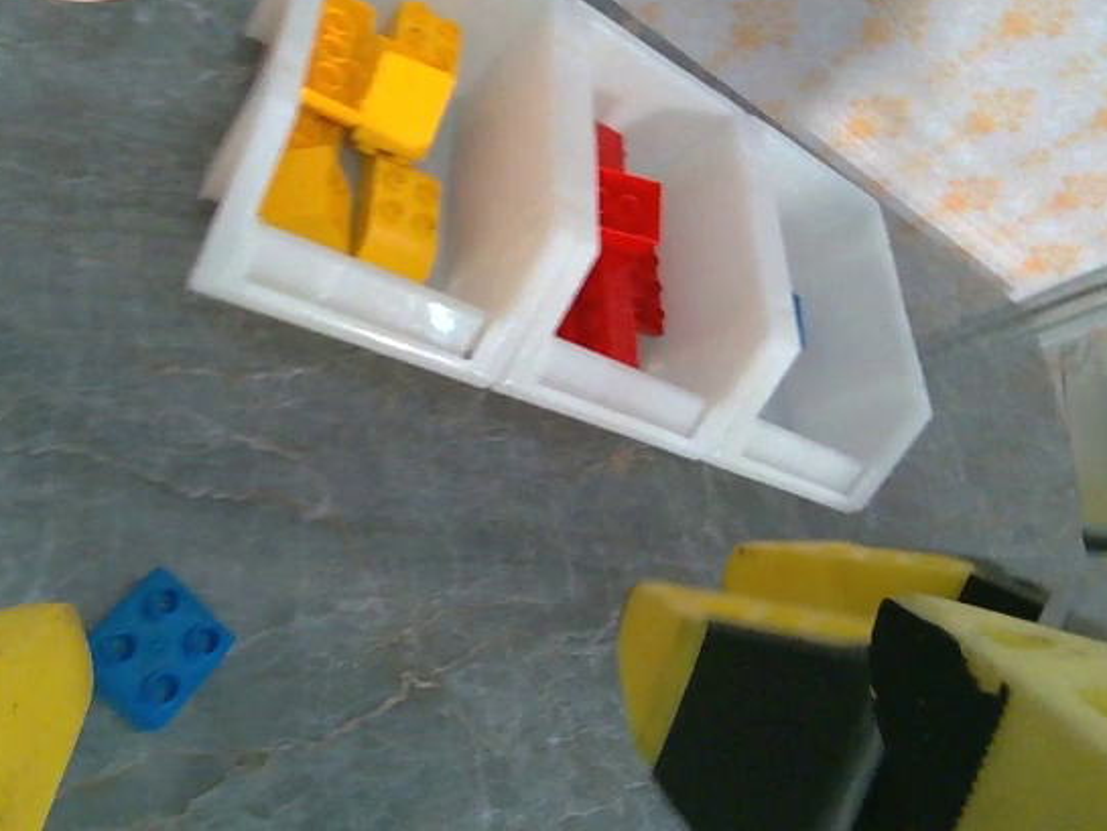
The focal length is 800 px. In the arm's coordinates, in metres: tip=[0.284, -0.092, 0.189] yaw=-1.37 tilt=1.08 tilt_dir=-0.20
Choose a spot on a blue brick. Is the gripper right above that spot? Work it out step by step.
Blue brick: pixel (159, 643)
Going straight down, the gripper lands at: (117, 715)
Error right in the image: about 0.007 m
Error up in the image: about 0.019 m
Image right, in the arm's axes = (cos(yaw), sin(yaw)) = (cos(-1.37), sin(-1.37)) = (0.199, -0.980)
Image up, in the arm's axes = (-sin(yaw), cos(yaw)) = (0.980, 0.199)
Move = error right * image right + error up * image up = 0.007 * (0.199, -0.980) + 0.019 * (0.980, 0.199) = (0.020, -0.003) m
New position = tip + move = (0.284, -0.092) + (0.020, -0.003) = (0.304, -0.095) m
Distance to move = sqrt(0.020^2 + (-0.003)^2) = 0.02022 m
Lined up (within 0.02 m)? 0.02022 >= 0.02, so no
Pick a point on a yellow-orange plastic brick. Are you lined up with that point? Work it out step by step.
Yellow-orange plastic brick: pixel (399, 226)
Going straight down, the gripper lands at: (117, 715)
Error right in the image: about 0.072 m
Error up in the image: about 0.184 m
Image right, in the arm's axes = (cos(yaw), sin(yaw)) = (cos(-1.37), sin(-1.37)) = (0.199, -0.980)
Image up, in the arm's axes = (-sin(yaw), cos(yaw)) = (0.980, 0.199)
Move = error right * image right + error up * image up = 0.072 * (0.199, -0.980) + 0.184 * (0.980, 0.199) = (0.195, -0.034) m
New position = tip + move = (0.284, -0.092) + (0.195, -0.034) = (0.479, -0.126) m
Distance to move = sqrt(0.195^2 + (-0.034)^2) = 0.198 m
Lined up (within 0.02 m)? 0.198 >= 0.02, so no
